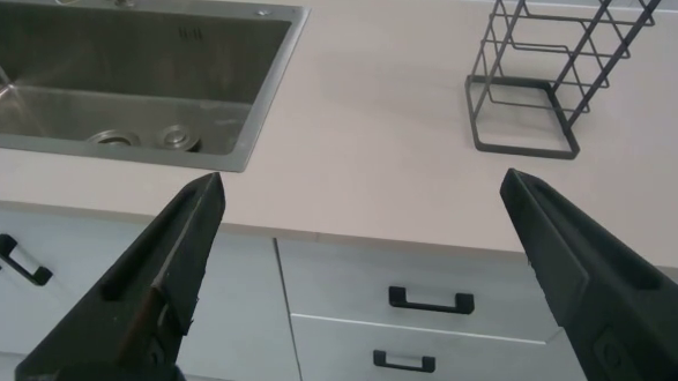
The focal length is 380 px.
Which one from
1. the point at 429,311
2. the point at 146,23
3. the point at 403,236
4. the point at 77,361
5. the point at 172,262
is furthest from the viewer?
the point at 146,23

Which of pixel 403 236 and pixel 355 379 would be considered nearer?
pixel 403 236

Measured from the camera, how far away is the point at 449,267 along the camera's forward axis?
1.246ft

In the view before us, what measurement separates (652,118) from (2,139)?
2.544 feet

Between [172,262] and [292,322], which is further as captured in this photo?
[292,322]

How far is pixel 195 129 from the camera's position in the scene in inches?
27.11

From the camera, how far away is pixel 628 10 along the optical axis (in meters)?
0.709

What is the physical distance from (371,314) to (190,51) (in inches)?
21.78

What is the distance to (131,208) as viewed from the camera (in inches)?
13.52

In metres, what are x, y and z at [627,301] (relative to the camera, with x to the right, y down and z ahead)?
(0.057, 0.022, 0.073)

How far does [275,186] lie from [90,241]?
0.210 m

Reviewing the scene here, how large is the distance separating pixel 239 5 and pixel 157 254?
0.669 meters

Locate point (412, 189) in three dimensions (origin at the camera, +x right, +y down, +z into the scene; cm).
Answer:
(7.2, 0.0, 36.7)

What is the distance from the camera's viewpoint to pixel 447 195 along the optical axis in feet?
1.196

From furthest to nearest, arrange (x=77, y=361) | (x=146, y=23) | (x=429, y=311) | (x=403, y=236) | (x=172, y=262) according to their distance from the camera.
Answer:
(x=146, y=23)
(x=429, y=311)
(x=403, y=236)
(x=172, y=262)
(x=77, y=361)

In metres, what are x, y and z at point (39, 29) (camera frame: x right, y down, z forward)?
(-0.546, -0.295, 0.680)

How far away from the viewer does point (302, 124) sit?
1.418 ft

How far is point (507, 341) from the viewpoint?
0.528m

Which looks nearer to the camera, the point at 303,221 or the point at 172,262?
the point at 172,262

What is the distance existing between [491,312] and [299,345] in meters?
0.321

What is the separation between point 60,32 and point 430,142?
704 mm

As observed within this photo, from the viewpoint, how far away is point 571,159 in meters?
0.410

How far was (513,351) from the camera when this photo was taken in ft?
1.831
